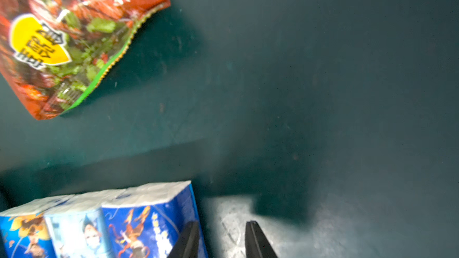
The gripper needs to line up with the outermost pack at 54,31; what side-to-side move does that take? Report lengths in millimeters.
I'd say 80 mm to the left.
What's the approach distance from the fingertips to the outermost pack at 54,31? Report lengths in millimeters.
Approximately 36 mm.
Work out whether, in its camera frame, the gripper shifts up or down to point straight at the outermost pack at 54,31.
Move up in the image.
